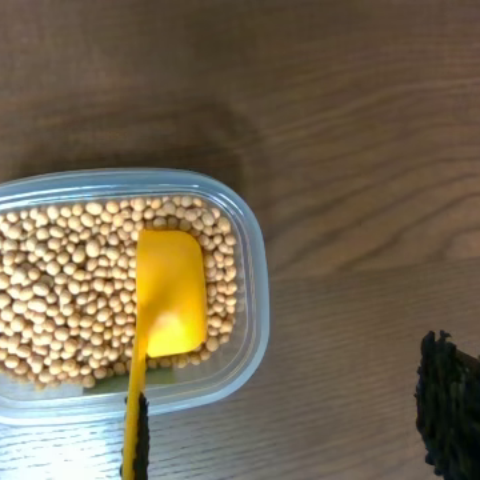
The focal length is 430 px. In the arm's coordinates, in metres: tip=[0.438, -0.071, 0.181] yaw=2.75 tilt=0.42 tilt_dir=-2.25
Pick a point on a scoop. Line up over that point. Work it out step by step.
Scoop: at (171, 275)
Where the gripper would land: (157, 305)
Offset right in the image: about 0.007 m
Offset up in the image: about 0.015 m
Image right, in the arm's axes = (cos(yaw), sin(yaw)) = (cos(2.75), sin(2.75)) = (-0.924, 0.382)
Image up, in the arm's axes = (-sin(yaw), cos(yaw)) = (-0.382, -0.924)
Move = offset right * image right + offset up * image up = 0.007 * (-0.924, 0.382) + 0.015 * (-0.382, -0.924) = (-0.012, -0.011) m
Target = tip + move = (0.438, -0.071) + (-0.012, -0.011) = (0.426, -0.082) m
Distance to move = sqrt((-0.012)^2 + (-0.011)^2) = 0.016 m
Lined up before moving (within 0.02 m)? 0.016 < 0.02, so yes
